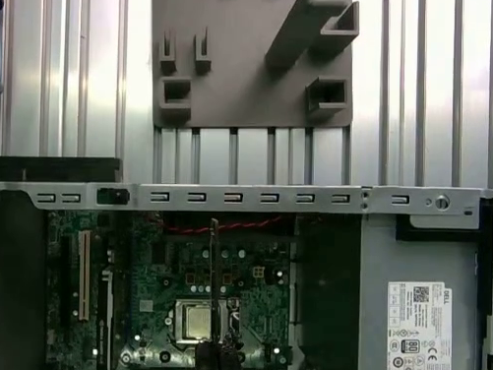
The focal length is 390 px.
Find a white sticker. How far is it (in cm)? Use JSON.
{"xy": [419, 305], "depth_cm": 25.2}
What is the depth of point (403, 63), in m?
0.410
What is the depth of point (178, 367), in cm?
39.2
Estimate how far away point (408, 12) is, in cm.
41.1
